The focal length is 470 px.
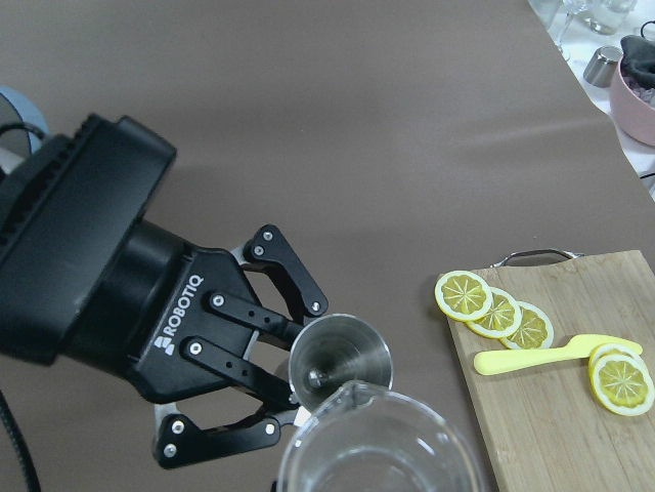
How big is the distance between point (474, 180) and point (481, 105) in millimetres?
148

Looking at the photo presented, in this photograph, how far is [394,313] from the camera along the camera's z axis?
1.650ft

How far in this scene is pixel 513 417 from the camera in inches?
17.01

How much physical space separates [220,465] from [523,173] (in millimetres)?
495

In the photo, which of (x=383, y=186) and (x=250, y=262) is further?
(x=383, y=186)

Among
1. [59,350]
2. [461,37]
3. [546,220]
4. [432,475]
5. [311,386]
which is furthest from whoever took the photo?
[461,37]

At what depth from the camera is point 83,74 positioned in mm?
689

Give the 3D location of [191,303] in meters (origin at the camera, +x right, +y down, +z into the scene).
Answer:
(-0.067, 0.029, 0.231)

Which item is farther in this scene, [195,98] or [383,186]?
[195,98]

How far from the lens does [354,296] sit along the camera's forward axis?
0.512 meters

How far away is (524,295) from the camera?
0.500 metres

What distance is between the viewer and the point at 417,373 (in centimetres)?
46.9

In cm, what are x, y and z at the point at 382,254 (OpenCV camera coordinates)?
(6.1, 1.2, 54.3)

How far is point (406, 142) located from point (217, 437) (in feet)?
1.644

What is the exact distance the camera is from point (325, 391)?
0.250 m

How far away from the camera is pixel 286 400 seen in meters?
0.240

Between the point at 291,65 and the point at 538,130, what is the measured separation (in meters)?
0.374

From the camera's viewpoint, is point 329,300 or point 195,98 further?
point 195,98

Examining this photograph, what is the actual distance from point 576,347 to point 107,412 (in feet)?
1.479

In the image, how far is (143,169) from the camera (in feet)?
0.554

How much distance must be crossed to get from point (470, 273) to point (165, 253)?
364mm

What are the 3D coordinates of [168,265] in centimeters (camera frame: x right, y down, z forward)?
(-7.5, 1.0, 22.1)

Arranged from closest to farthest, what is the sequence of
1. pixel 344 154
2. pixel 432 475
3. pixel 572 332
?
1. pixel 432 475
2. pixel 572 332
3. pixel 344 154
